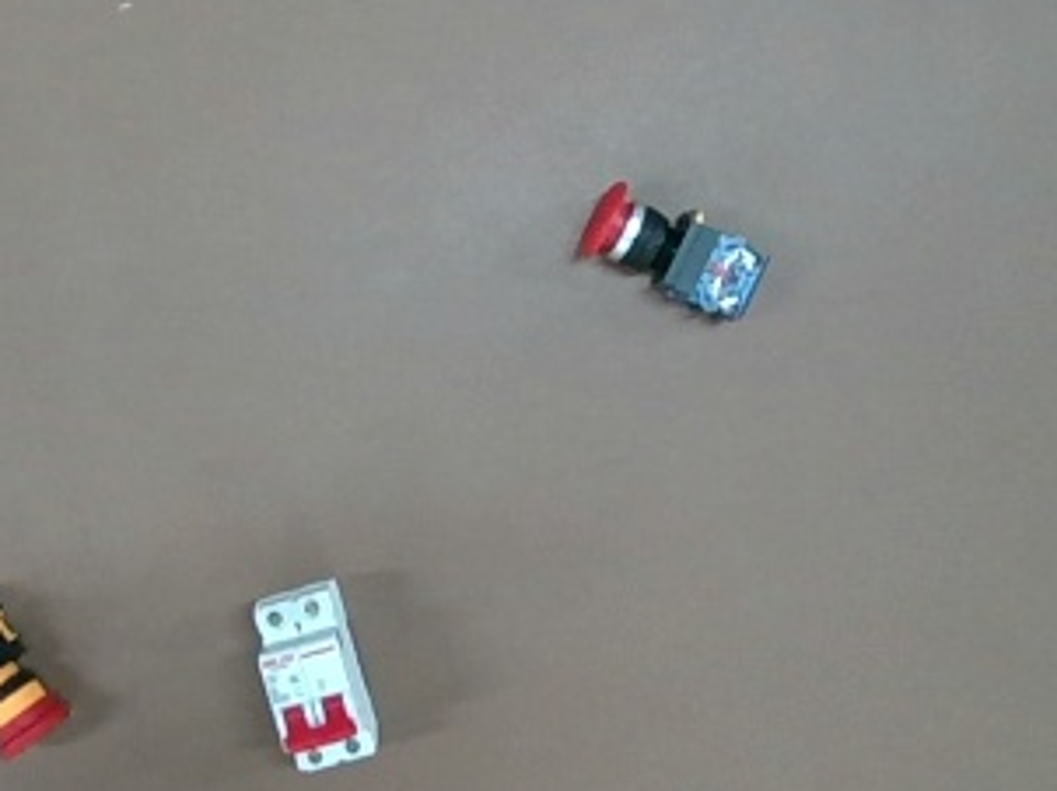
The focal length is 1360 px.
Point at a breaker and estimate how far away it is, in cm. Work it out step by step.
Position in the image: (316, 680)
Endpoints: (288, 593), (337, 765)
Apparent size = sqrt((337 - 288)^2 + (765 - 593)^2) = 179 px
Physical size: about 7.7 cm
Distance from the camera = focal length * physical size / apparent size = 1360 * 7.7 / 179 = 58.5 cm
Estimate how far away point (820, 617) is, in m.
0.63
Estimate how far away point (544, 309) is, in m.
0.64
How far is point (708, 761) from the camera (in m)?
0.64
